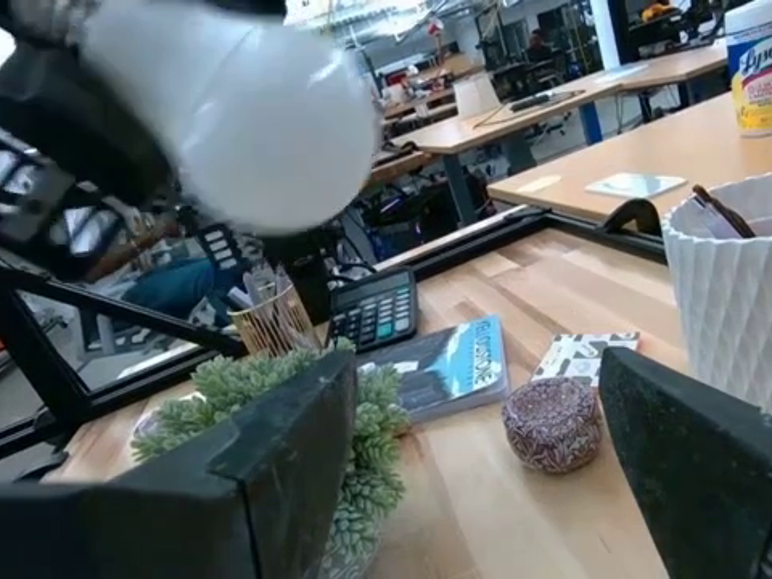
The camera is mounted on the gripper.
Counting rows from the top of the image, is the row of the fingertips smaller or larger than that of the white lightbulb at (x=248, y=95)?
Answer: Larger
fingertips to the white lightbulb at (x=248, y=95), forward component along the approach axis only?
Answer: About 10.4cm
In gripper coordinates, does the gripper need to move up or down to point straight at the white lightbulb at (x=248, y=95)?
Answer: Up
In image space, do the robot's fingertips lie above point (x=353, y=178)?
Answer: No
